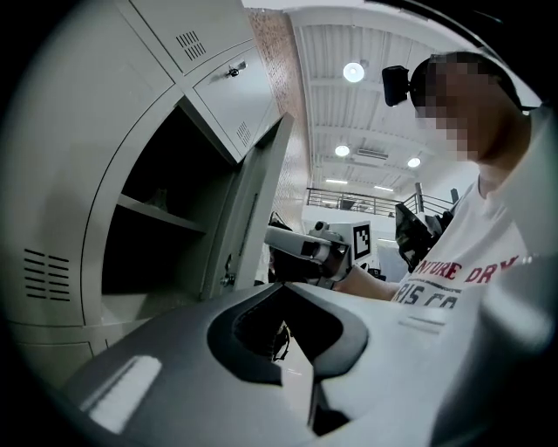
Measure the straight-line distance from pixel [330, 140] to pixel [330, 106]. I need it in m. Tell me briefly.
Around 1.44 m.

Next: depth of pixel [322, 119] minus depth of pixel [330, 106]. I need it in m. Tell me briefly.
About 0.52 m further away.

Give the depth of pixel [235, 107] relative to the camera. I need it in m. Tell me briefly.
Estimated at 0.30 m.

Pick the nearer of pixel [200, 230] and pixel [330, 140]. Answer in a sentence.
Pixel [200, 230] is closer.

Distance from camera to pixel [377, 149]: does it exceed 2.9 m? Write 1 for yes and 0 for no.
1

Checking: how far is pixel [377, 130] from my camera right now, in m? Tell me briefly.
About 3.53 m.

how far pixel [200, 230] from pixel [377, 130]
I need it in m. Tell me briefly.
Estimated: 5.98 m.

